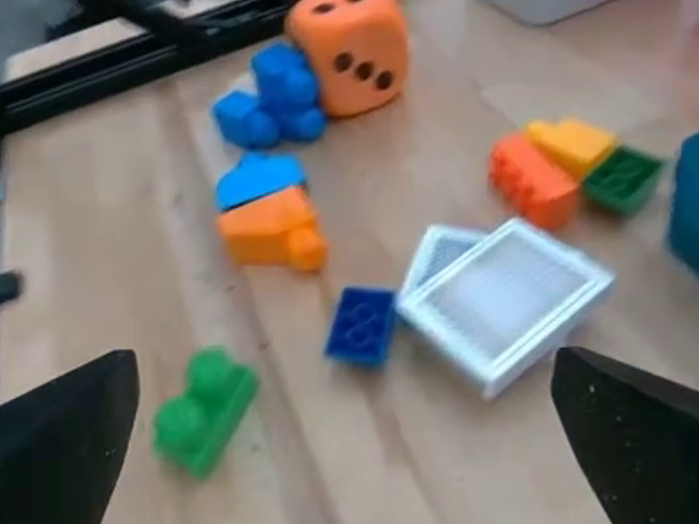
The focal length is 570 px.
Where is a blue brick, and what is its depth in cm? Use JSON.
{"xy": [362, 320], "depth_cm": 33.3}
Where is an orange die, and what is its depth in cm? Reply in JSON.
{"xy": [346, 25], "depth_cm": 43.1}
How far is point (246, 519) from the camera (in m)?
0.288
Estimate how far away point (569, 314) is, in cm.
28.2
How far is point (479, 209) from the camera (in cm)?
38.9
